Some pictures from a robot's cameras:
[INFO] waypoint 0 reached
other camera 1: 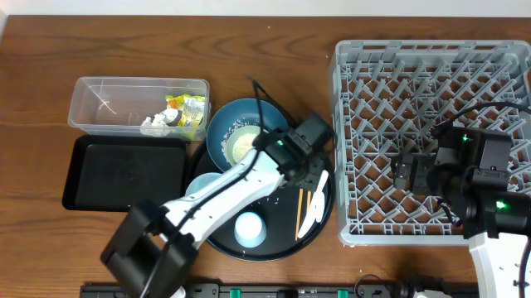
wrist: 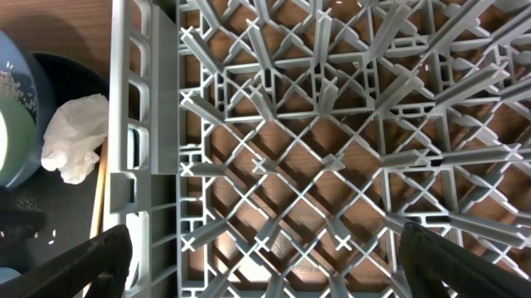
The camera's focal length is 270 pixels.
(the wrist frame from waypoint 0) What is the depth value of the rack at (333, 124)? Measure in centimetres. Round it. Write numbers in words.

Twenty-seven centimetres

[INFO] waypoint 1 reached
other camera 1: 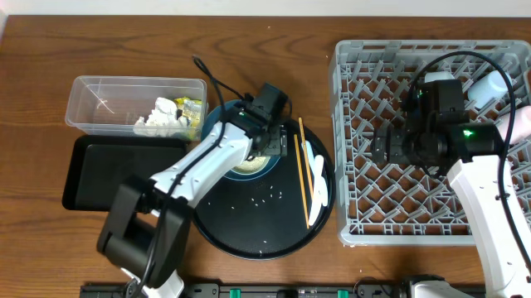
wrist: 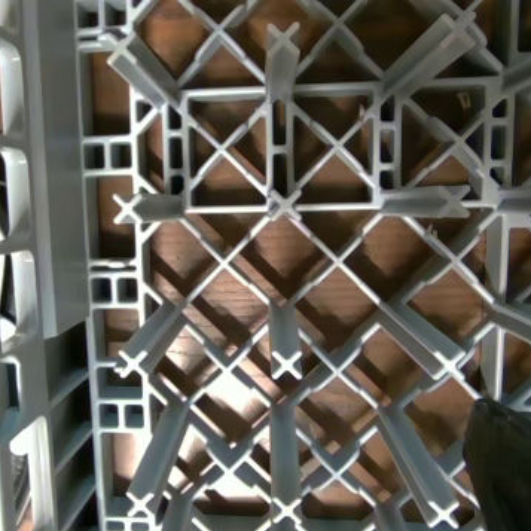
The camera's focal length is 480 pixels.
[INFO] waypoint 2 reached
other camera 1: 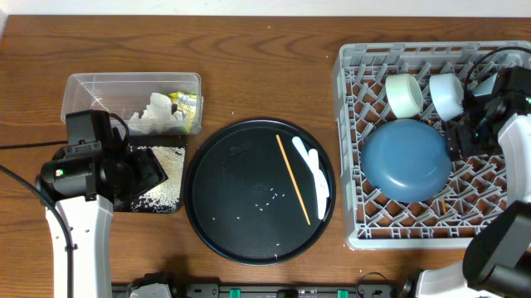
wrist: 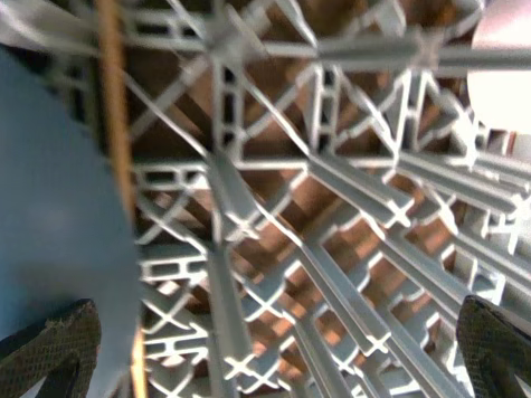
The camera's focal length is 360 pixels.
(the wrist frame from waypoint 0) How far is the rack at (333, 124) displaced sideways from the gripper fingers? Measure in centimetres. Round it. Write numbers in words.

Right seven centimetres

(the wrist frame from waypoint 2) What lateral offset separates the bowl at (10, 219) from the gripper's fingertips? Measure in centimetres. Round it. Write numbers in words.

Left six centimetres

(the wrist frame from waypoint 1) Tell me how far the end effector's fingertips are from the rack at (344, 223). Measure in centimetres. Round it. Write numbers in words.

Seventeen centimetres

